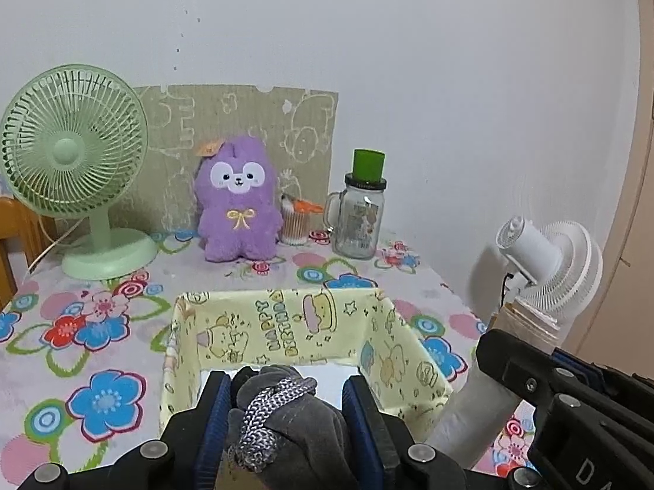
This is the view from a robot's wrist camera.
Determine whether the purple plush toy is narrower than 80 millimetres.
Answer: nope
What's the camera depth reading for the purple plush toy?
Answer: It's roughly 557 millimetres from the lens.
Let me know the depth of the green fan.
Answer: About 358 millimetres.
